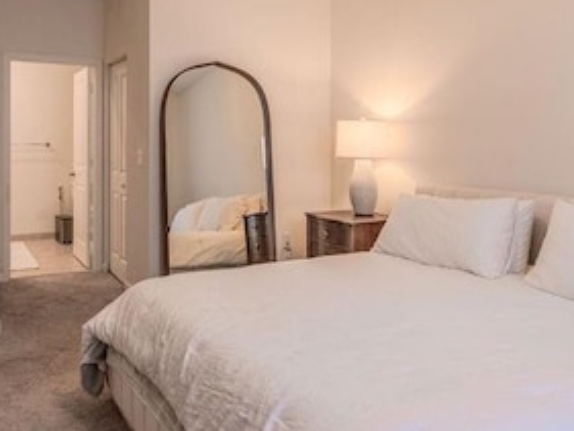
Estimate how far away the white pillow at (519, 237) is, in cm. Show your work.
Edges: (526, 199), (517, 274)
Actual size ≈ 37.7 cm
Size in the image = √((526 − 517)² + (274 − 199)²) = 76 px
Focal length ≈ 580 px
Depth = focal length × actual size / size in the image = 580 × 37.7 / 76 = 287.7 cm
